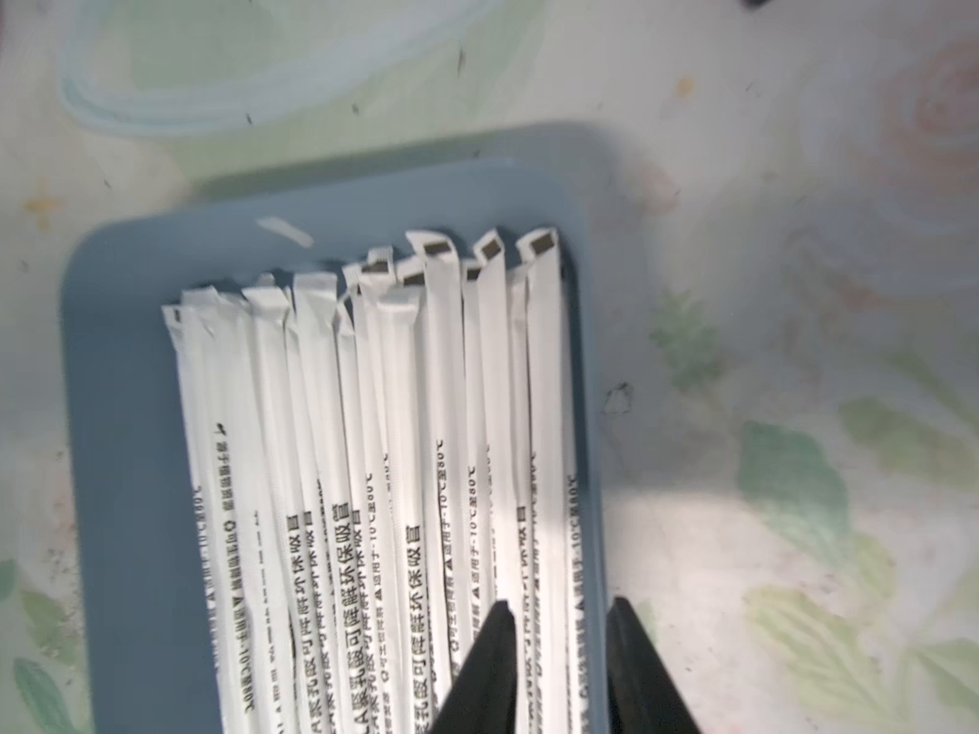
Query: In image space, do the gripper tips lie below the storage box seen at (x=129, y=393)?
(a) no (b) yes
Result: b
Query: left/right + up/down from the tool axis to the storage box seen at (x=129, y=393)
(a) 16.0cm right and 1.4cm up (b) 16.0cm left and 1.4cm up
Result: b
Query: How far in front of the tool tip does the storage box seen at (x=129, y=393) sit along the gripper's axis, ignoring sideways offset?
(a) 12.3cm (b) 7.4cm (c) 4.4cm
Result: b
